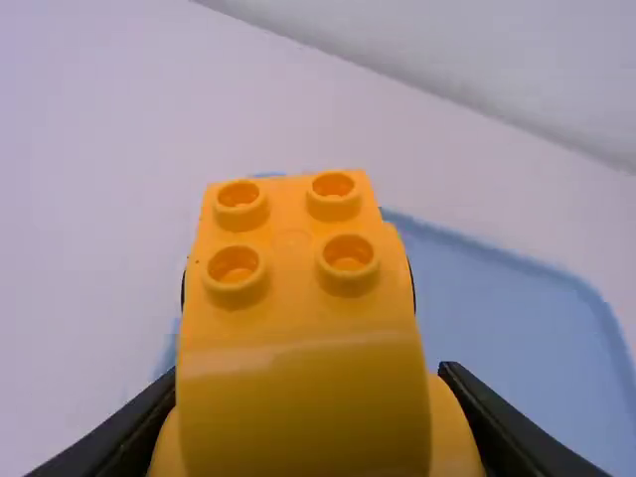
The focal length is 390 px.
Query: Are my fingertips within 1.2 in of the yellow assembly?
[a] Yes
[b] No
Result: b
